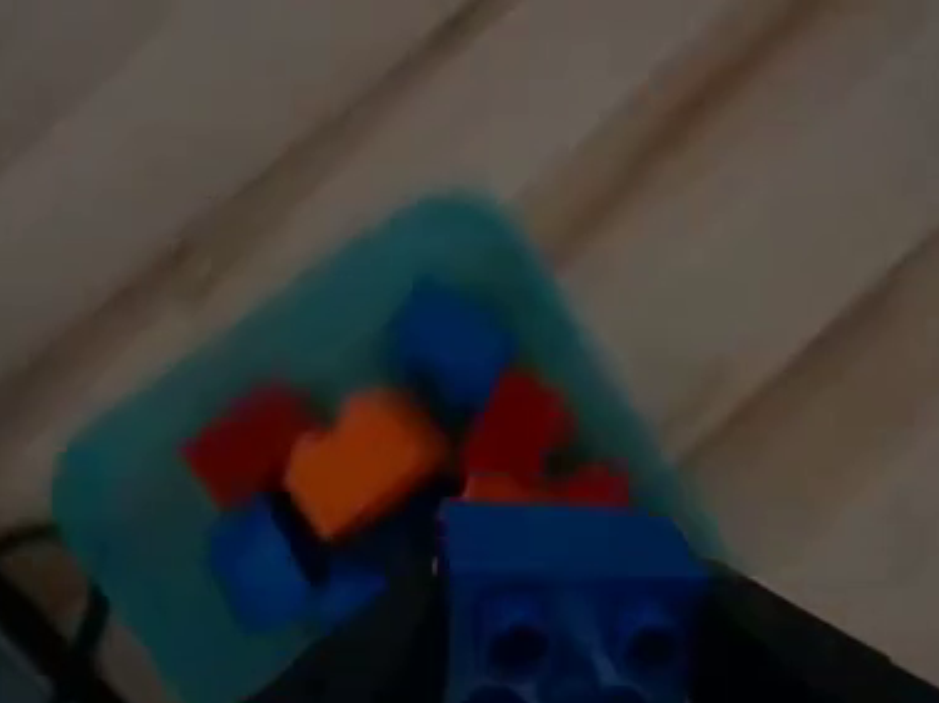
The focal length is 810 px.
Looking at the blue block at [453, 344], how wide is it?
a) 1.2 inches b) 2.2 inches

a

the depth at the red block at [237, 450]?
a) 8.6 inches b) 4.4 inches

a

